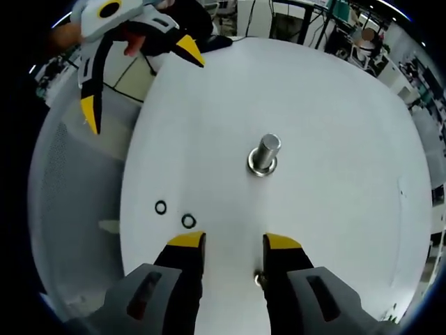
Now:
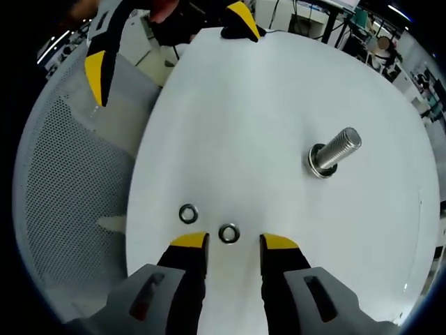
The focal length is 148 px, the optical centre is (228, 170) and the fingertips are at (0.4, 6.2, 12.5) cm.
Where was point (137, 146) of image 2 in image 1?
[124, 158]
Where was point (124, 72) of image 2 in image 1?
[107, 99]
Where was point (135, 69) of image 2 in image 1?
[116, 92]
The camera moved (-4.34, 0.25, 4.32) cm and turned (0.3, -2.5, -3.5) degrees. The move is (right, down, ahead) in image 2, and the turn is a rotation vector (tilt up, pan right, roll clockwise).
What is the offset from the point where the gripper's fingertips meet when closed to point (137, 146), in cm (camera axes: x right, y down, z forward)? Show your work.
Same point in image 1: (124, 158)
Lens distortion: too large to triangulate
Depth ~ 17.4 cm
Right of the camera ~ -12.5 cm
Down from the camera ~ -3.3 cm
From the fingertips = (right, down, depth) - fingertips = (-12.5, -3.3, 17.4) - (0.4, 6.2, 12.5) = (-12.9, -9.5, 4.9) cm
Between the fingers? no
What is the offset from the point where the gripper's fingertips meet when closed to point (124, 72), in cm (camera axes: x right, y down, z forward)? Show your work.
Same point in image 1: (107, 99)
Lens distortion: too large to triangulate
Depth ~ 13.1 cm
Right of the camera ~ -14.4 cm
Down from the camera ~ -13.6 cm
From the fingertips = (right, down, depth) - fingertips = (-14.4, -13.6, 13.1) - (0.4, 6.2, 12.5) = (-14.8, -19.8, 0.6) cm
Between the fingers? no
